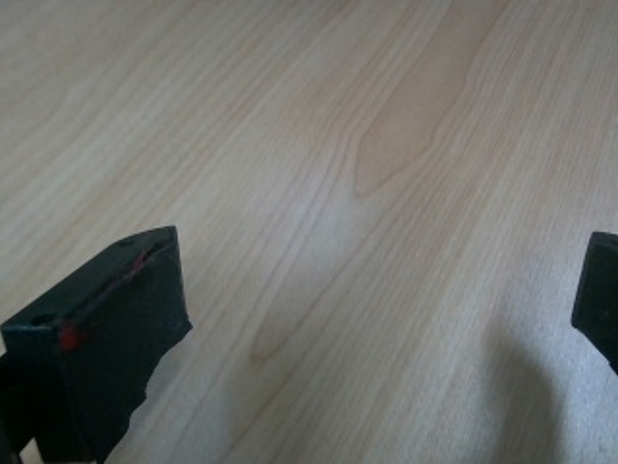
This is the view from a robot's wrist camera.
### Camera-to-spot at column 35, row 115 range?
About 17.5 centimetres

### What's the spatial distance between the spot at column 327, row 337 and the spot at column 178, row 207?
About 6.7 centimetres

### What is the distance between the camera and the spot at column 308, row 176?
About 14.2 centimetres

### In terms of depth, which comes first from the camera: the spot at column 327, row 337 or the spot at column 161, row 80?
The spot at column 327, row 337

